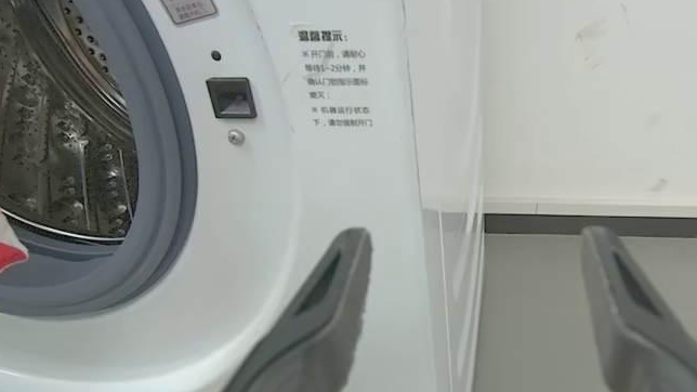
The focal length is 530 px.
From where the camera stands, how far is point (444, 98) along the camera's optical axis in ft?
1.182

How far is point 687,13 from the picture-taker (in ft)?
2.331

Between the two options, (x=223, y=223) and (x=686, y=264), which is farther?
(x=686, y=264)

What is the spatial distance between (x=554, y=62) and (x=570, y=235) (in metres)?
0.325

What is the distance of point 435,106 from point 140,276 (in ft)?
0.765

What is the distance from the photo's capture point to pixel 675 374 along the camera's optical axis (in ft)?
0.222

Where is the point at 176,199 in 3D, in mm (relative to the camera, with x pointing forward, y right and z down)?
(355, -101, 3)

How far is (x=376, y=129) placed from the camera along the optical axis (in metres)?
0.271

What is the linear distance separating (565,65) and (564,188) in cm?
22.3

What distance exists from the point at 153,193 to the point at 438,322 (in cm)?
19.5

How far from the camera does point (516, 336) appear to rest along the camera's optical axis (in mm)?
756

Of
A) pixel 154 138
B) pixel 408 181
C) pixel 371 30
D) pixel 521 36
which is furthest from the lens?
pixel 521 36

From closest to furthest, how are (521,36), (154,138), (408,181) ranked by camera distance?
1. (408,181)
2. (154,138)
3. (521,36)

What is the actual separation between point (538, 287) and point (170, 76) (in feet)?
2.278

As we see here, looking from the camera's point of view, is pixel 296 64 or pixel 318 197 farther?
pixel 318 197

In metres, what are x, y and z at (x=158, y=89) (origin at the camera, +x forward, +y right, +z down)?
(0.317, -0.099, -0.057)

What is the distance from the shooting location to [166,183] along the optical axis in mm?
350

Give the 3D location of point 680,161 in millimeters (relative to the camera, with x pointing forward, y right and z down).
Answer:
(812, 554, -61)

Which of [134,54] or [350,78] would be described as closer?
[350,78]

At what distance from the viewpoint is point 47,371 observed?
1.608ft

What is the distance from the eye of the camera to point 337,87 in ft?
0.870

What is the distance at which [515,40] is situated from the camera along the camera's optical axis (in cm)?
81.2

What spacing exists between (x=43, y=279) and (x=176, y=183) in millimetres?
176
